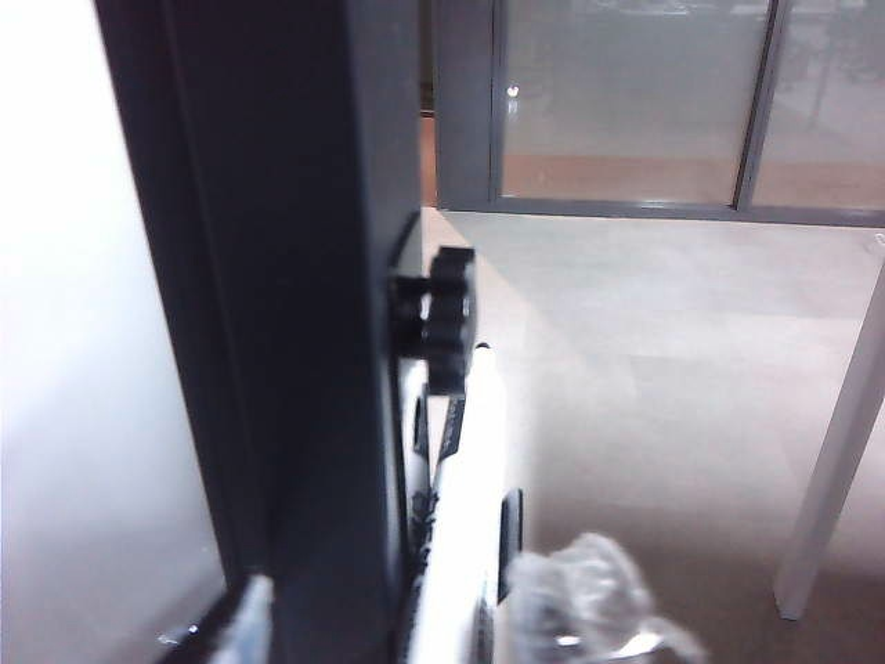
<question>what in-plane offset gets the end effector aligned with the black knob at (445, 314) in the wrist cam view
Round it.</question>
<answer>Right 0.01 m / up 0.04 m</answer>
<question>how much further forward from the gripper tips to the marker pen at (463, 486)
Round it.</question>
<answer>0.03 m</answer>
<question>If the jaws kept going straight ahead, would they pass within 0.03 m of the marker pen at (463, 486)? Answer yes or no.</question>
<answer>Yes</answer>
